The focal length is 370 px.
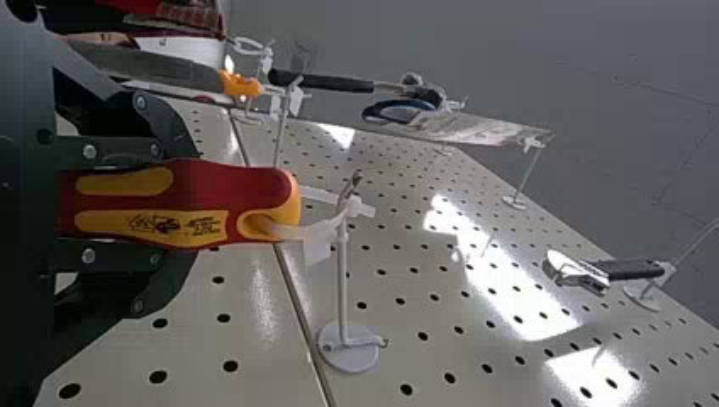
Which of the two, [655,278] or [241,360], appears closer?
[241,360]

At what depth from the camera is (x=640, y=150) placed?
1168 millimetres

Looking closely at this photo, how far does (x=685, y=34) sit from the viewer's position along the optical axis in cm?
108.6

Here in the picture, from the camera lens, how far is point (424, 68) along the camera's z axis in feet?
6.88

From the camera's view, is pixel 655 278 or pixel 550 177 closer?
pixel 655 278

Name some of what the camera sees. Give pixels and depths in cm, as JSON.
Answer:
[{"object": "white hook", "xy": [341, 278], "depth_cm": 17.2}]

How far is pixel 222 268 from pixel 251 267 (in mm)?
17

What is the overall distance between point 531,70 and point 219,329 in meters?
1.71

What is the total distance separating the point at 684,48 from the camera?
3.559ft

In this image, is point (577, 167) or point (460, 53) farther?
point (460, 53)

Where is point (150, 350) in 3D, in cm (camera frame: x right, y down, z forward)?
(-9.5, 6.6, 16.2)

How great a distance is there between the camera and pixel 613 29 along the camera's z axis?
4.189 feet

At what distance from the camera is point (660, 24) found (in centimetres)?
114.9

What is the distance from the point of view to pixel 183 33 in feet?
1.16

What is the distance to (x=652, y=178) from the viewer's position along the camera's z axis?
112.6 cm

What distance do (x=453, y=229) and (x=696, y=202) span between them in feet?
3.48

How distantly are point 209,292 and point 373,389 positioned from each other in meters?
0.10

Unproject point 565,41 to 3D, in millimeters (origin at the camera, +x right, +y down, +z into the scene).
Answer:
(787, -630, 1435)
